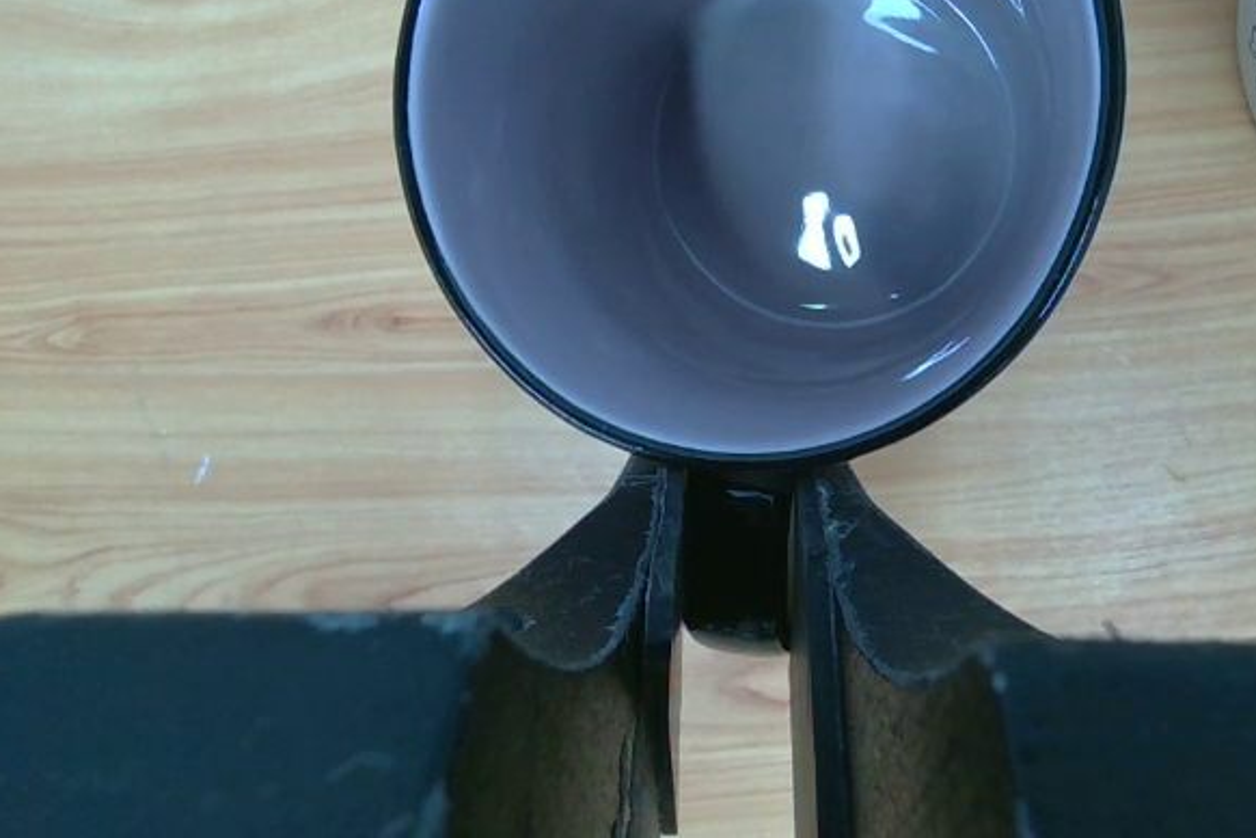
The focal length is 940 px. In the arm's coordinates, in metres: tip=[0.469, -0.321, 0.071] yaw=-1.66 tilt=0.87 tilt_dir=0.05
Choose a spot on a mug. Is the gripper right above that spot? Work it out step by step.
Mug: pixel (758, 93)
Where the gripper would land: (744, 437)
Error right in the picture ≈ 0.001 m
Error up in the picture ≈ 0.056 m
Picture right, in the arm's axes = (cos(yaw), sin(yaw)) = (cos(-1.66), sin(-1.66)) = (-0.089, -0.996)
Picture up, in the arm's axes = (-sin(yaw), cos(yaw)) = (0.996, -0.089)
Move = error right × picture right + error up × picture up = 0.001 × (-0.089, -0.996) + 0.056 × (0.996, -0.089) = (0.056, -0.006) m
New position = tip + move = (0.469, -0.321) + (0.056, -0.006) = (0.525, -0.327) m
Length of the move = √(0.056² + (-0.006)²) = 0.056 m
Lined up (within 0.02 m)? 0.056 ≥ 0.02, so no
